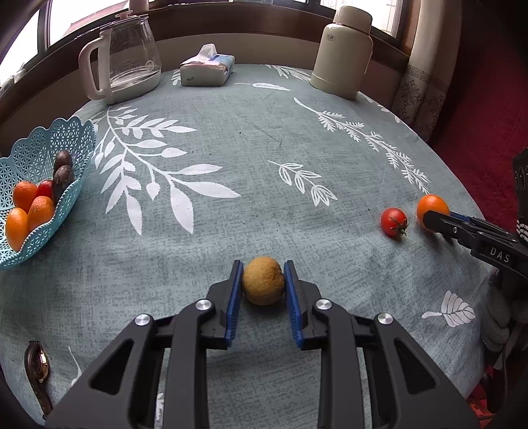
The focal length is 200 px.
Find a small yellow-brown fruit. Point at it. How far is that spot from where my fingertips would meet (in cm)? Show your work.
Where the fingertips would meet: at (261, 269), depth: about 13.1 cm
Small yellow-brown fruit: at (263, 279), depth: about 10.5 cm
Forward = object depth - fingertip depth = 10.5 - 13.1 = -2.6 cm
Right of the fingertips: about 0.1 cm
Down from the fingertips: about -0.1 cm
Distance = sqrt(forward^2 + right^2 + down^2) = sqrt((-2.6)^2 + 0.1^2 + (-0.1)^2) = 2.6 cm
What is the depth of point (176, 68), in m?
0.45
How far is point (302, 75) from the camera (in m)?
0.45
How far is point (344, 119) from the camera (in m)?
0.30
